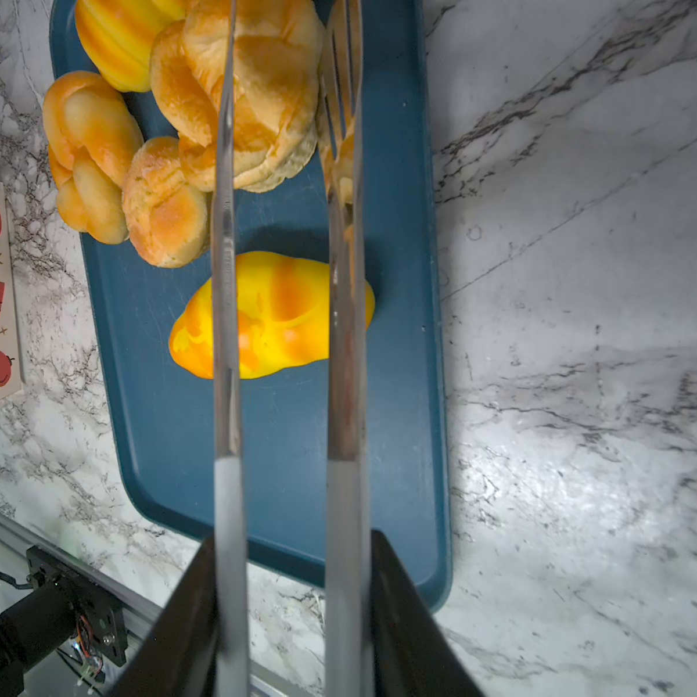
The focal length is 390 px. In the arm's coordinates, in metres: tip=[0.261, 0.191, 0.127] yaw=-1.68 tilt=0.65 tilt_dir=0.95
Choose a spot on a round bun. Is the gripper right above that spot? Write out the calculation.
Round bun: pixel (164, 204)
Where the gripper would land: (424, 418)
Offset right in the image ≈ -0.131 m
Offset up in the image ≈ 0.097 m
Image right, in the arm's axes = (cos(yaw), sin(yaw)) = (cos(-1.68), sin(-1.68)) = (-0.109, -0.994)
Image up, in the arm's axes = (-sin(yaw), cos(yaw)) = (0.994, -0.109)
Move = offset right · image right + offset up · image up = -0.131 · (-0.109, -0.994) + 0.097 · (0.994, -0.109) = (0.111, 0.120) m
Target = tip + move = (0.261, 0.191) + (0.111, 0.120) = (0.372, 0.311) m
Length of the move = √(0.111² + 0.120²) = 0.163 m
Lined up (within 0.02 m)? 0.163 ≥ 0.02, so no
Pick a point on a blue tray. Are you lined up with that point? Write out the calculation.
Blue tray: pixel (160, 400)
Where the gripper would land: (424, 418)
Offset right in the image ≈ -0.198 m
Offset up in the image ≈ -0.028 m (measured parallel to the ground, though from here the point appears above the landing spot)
Image right, in the arm's axes = (cos(yaw), sin(yaw)) = (cos(-1.68), sin(-1.68)) = (-0.109, -0.994)
Image up, in the arm's axes = (-sin(yaw), cos(yaw)) = (0.994, -0.109)
Move = offset right · image right + offset up · image up = -0.198 · (-0.109, -0.994) + (-0.028) · (0.994, -0.109) = (-0.006, 0.200) m
Target = tip + move = (0.261, 0.191) + (-0.006, 0.200) = (0.255, 0.391) m
Length of the move = √((-0.006)² + 0.200²) = 0.200 m
Lined up (within 0.02 m)? 0.200 ≥ 0.02, so no
